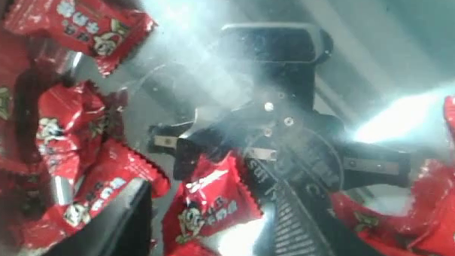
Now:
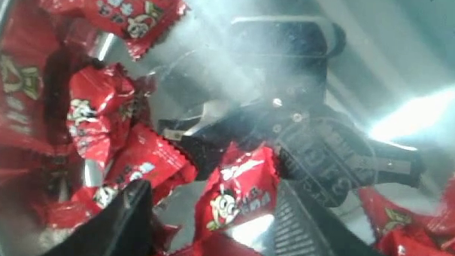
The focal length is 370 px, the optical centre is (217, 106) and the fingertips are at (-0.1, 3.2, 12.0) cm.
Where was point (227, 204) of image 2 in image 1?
[193, 216]
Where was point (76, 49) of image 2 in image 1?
[45, 67]
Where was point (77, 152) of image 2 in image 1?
[47, 170]
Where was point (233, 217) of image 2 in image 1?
[199, 229]
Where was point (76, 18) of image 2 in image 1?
[43, 37]
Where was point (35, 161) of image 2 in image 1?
[9, 181]
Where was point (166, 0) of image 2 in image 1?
[133, 17]
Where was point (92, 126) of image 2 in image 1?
[61, 144]
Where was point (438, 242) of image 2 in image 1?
[404, 242]
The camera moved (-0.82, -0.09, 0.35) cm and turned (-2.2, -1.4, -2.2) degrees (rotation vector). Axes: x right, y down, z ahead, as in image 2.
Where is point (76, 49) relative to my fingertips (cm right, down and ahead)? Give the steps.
Match in image 1: (45, 67)
Lens distortion: small
Without the rotation = (45, 67) rotated by (2.2, 1.4, 2.2) degrees = (57, 47)
Disparity in x = 57 - 76 = -19 px
Pixels from centre = 57 - 217 = -160 px
Depth = (focal length * move right - pixels from centre * move ahead) / disparity = (370 * (-0.82) - (-160) * 0.35) / (-19) = (-303.4 - (-56)) / (-19) = -247.4 / (-19) = 13.0 cm
Right of the camera = (x - centre x) * depth / focal length = (76 - 217) * 13.0 / 370 = -5.0 cm
Down from the camera = (y - centre y) * depth / focal length = (49 - 106) * 13.0 / 370 = -2.0 cm
From the fingertips = (right, down, depth) - fingertips = (-5.0, -2.0, 13.0) - (-0.1, 3.2, 12.0) = (-4.9, -5.2, 1.0) cm
Would closing now pinch that exact spot? no
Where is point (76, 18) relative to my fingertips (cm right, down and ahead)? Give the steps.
Match in image 1: (43, 37)
Lens distortion: small
Without the rotation = (43, 37) rotated by (2.2, 1.4, 2.2) degrees = (56, 17)
Disparity in x = 56 - 76 = -20 px
Pixels from centre = 56 - 217 = -161 px
Depth = (focal length * move right - pixels from centre * move ahead) / disparity = (370 * (-0.82) - (-161) * 0.35) / (-20) = (-303.4 - (-56.35)) / (-20) = -247.05 / (-20) = 12.4 cm
Right of the camera = (x - centre x) * depth / focal length = (76 - 217) * 12.4 / 370 = -4.7 cm
Down from the camera = (y - centre y) * depth / focal length = (18 - 106) * 12.4 / 370 = -2.9 cm
From the fingertips = (right, down, depth) - fingertips = (-4.7, -2.9, 12.4) - (-0.1, 3.2, 12.0) = (-4.6, -6.1, 0.4) cm
Would closing now pinch that exact spot? no
